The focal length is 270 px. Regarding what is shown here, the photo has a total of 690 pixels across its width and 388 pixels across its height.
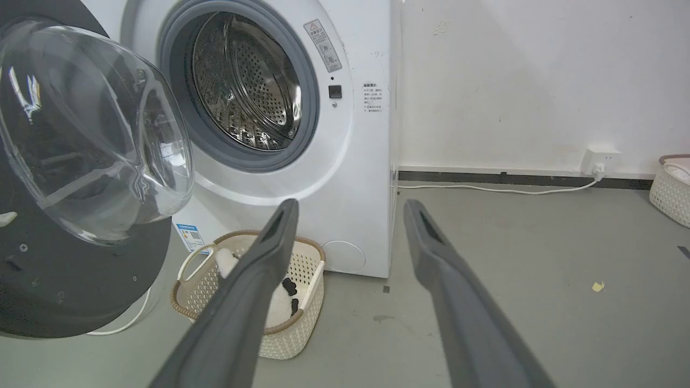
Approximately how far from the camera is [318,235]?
2.072 ft

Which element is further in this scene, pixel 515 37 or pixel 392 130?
pixel 515 37

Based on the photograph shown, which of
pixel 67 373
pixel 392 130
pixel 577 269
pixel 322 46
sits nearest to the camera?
pixel 322 46

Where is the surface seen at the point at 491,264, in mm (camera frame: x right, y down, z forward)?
(401, 199, 711)

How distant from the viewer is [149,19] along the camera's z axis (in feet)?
1.54

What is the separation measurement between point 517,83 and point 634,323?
0.70 m

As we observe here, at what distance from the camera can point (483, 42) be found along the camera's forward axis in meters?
0.80

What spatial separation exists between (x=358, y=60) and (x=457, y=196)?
74.0 cm

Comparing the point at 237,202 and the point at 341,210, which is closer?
the point at 341,210

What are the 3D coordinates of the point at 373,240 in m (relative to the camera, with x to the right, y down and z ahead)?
(0.068, 0.111, 0.600)

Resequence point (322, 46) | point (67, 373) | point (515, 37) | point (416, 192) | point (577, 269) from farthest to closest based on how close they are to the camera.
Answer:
point (416, 192) > point (515, 37) > point (577, 269) > point (67, 373) > point (322, 46)

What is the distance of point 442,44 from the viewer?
823 millimetres

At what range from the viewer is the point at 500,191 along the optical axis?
988 mm

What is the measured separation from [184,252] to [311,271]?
0.47m

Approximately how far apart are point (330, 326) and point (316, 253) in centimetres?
16.9

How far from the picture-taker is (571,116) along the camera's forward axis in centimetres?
84.7

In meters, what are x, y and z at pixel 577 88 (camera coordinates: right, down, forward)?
(0.732, -0.320, 0.802)

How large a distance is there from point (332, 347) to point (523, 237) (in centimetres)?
63.1

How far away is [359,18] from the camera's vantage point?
378 mm

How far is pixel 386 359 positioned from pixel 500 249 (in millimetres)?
458

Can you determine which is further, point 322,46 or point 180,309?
point 180,309

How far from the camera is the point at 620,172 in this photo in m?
0.90

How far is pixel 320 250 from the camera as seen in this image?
59.2 cm
